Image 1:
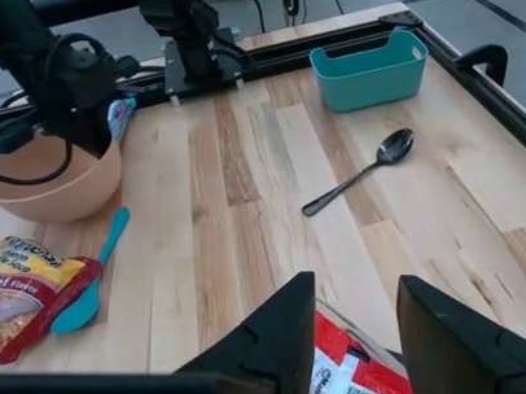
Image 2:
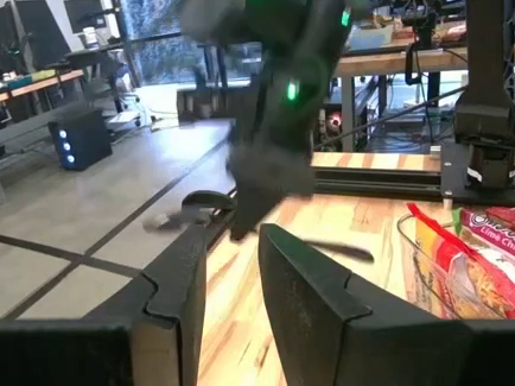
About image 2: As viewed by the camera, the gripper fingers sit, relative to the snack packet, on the left.
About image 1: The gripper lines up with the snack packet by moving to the left.
